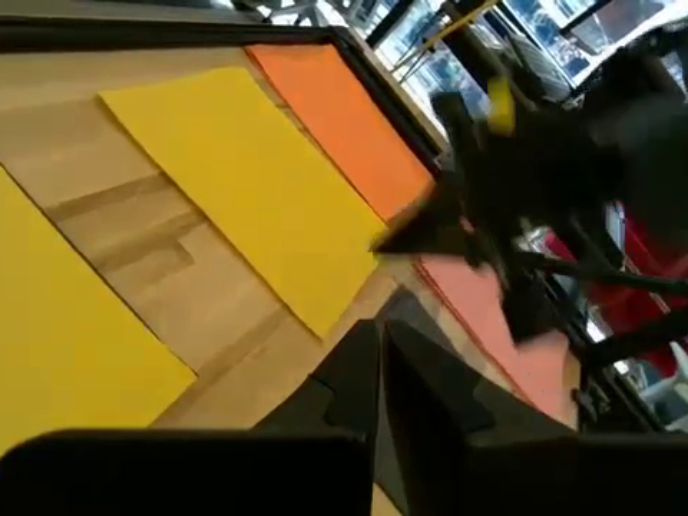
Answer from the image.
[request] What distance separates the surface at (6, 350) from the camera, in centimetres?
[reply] 26.8 cm
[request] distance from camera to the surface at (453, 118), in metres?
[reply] 0.320 m
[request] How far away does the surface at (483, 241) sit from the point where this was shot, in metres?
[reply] 0.315 m
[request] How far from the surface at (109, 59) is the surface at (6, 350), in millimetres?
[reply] 315 mm
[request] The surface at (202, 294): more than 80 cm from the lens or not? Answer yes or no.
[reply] no
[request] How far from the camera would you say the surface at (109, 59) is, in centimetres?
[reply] 45.4 cm
